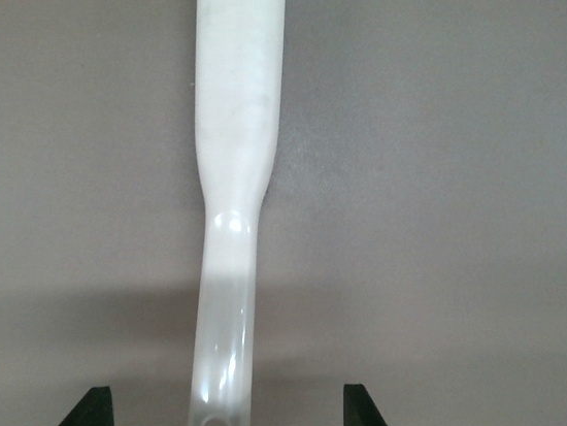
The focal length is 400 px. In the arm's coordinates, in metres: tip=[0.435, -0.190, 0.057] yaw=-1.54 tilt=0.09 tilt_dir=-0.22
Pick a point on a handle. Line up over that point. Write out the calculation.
Handle: pixel (233, 206)
Where the gripper would land: (228, 393)
Gap right in the picture ≈ 0.002 m
Gap up in the picture ≈ 0.079 m
Picture right, in the arm's axes = (cos(yaw), sin(yaw)) = (cos(-1.54), sin(-1.54)) = (0.031, -1.000)
Picture up, in the arm's axes = (-sin(yaw), cos(yaw)) = (1.000, 0.031)
Move = gap right × picture right + gap up × picture up = 0.002 × (0.031, -1.000) + 0.079 × (1.000, 0.031) = (0.079, 0.000) m
New position = tip + move = (0.435, -0.190) + (0.079, 0.000) = (0.514, -0.190) m
Distance to move = √(0.079² + 0.000²) = 0.079 m
Lined up already (within 0.02 m)? 0.079 ≥ 0.02, so no
